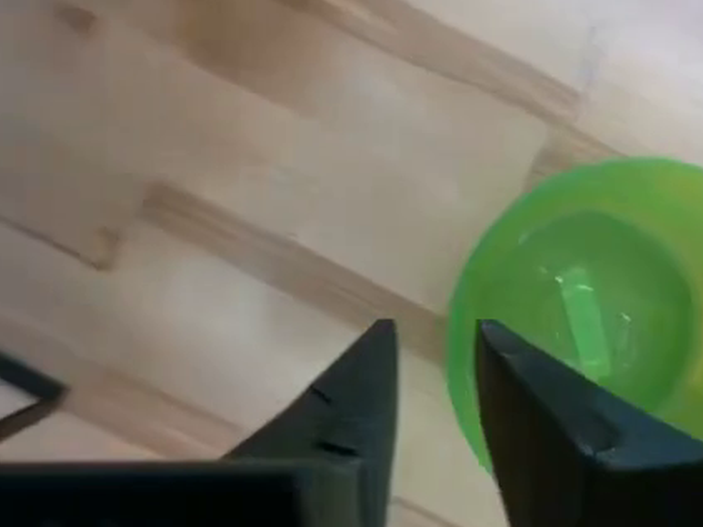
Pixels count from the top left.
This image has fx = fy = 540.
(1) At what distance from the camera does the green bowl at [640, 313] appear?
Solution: 20.2 centimeters.
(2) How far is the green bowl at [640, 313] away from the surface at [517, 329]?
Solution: 4.8 centimeters.
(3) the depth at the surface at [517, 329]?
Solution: 20.5 centimeters.
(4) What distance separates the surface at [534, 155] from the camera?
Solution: 20.2 centimeters.
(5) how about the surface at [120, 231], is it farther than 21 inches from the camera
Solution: No.
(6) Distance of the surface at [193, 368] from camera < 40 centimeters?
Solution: Yes.
